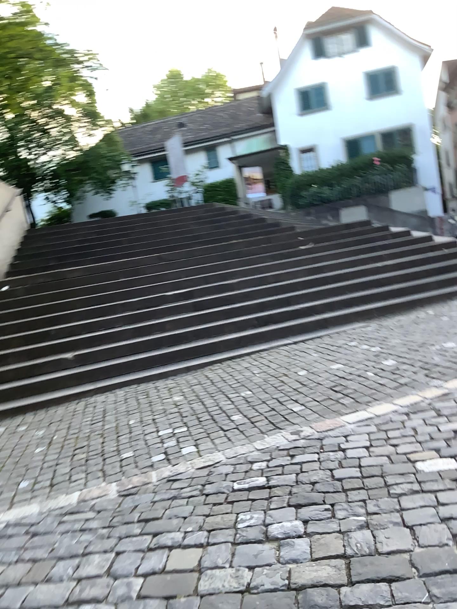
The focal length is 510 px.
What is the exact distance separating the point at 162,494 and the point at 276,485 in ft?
2.20

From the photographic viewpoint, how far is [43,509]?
3.04 m

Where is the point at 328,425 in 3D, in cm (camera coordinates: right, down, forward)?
(69, 87, 345)

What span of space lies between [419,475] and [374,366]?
81.3 inches

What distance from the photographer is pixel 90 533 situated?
2.65m

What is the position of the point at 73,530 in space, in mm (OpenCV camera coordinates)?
(-821, 1244, 2713)

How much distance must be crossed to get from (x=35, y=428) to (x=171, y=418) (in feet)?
4.46

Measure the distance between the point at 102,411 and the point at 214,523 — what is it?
2470 mm

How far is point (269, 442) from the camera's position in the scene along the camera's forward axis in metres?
3.36

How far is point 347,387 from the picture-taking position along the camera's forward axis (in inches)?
163

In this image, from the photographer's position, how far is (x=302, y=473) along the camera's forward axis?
282 cm

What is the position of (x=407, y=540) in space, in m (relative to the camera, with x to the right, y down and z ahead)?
(0.72, 0.98, 2.05)

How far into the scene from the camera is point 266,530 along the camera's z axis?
2.32 metres

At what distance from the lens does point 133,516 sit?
272 cm

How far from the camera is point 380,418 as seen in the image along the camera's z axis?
338 centimetres

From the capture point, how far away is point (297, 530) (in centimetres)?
227
